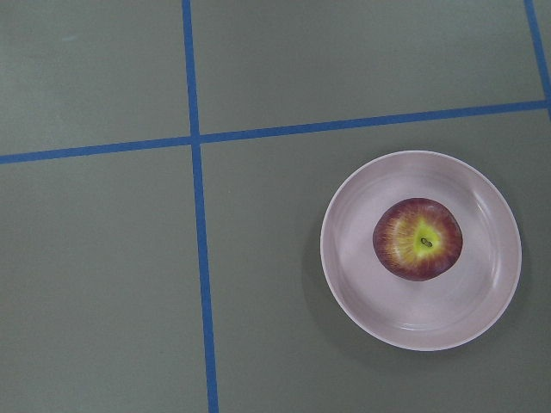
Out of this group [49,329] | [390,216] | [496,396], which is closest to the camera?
[390,216]

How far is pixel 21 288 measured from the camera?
432mm

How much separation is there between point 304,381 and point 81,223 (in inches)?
11.55

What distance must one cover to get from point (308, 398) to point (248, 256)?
0.512 ft

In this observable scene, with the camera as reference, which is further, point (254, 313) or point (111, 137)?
point (111, 137)

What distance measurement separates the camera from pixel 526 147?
0.44 meters

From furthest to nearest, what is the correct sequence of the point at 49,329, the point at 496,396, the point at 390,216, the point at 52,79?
1. the point at 52,79
2. the point at 49,329
3. the point at 496,396
4. the point at 390,216

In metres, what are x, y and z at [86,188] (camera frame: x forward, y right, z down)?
(0.447, -0.211, -0.023)

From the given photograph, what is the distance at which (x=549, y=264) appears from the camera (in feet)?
1.36

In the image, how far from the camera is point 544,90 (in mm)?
446

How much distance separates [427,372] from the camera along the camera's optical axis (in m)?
0.40

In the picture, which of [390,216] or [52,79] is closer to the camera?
[390,216]

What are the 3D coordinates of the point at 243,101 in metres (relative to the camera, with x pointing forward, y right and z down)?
(0.457, -0.037, -0.122)

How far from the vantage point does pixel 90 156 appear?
452 millimetres

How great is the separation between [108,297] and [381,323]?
28.7 cm

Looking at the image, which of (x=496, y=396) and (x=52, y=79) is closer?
(x=496, y=396)

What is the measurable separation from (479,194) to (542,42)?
20.6 cm

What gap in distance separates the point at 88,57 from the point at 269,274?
333 mm

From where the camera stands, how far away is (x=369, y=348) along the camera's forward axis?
409 millimetres

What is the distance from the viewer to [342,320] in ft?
1.36

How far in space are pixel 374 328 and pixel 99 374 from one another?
0.29 m

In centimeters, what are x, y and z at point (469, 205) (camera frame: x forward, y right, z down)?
(41.9, 20.4, -0.3)

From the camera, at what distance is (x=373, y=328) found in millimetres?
396
